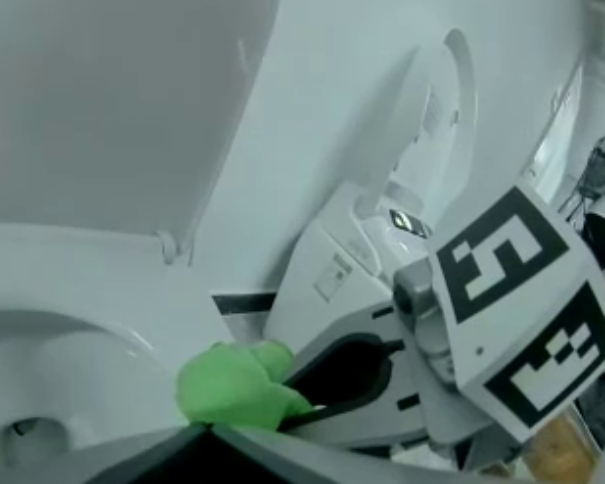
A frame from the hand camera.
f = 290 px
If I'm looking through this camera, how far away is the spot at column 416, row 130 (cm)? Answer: 63
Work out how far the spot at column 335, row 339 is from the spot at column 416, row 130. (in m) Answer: 0.56
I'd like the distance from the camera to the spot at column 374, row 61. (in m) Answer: 0.67
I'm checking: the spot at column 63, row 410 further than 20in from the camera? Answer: No.
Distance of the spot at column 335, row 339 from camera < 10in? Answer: Yes.
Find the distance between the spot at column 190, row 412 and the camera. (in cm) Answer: 13
